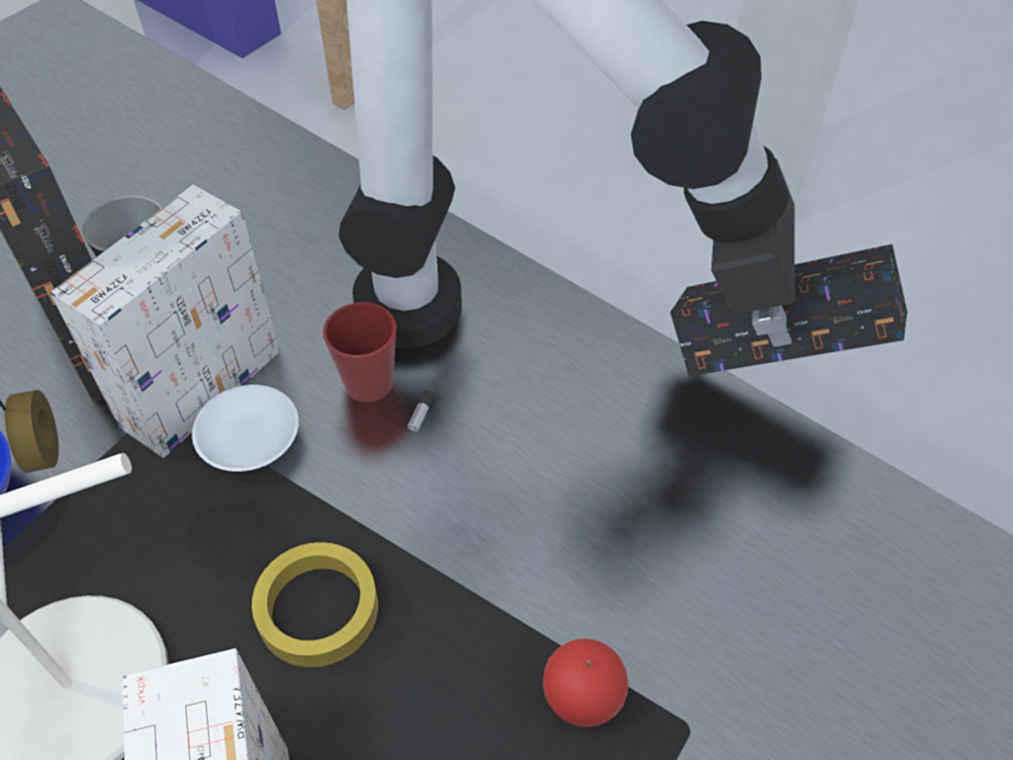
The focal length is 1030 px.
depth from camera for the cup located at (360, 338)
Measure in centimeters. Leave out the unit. 98.8
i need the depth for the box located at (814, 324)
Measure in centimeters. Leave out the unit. 88.3
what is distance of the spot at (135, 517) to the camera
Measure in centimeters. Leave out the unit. 91.1
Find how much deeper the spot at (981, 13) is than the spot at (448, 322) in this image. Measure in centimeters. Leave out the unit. 146.5
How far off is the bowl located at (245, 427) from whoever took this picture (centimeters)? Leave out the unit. 96.5
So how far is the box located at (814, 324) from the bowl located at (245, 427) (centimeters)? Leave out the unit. 52.5
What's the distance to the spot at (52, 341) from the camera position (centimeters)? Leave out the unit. 103.4
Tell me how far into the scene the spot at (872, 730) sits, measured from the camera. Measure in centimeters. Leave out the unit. 79.6
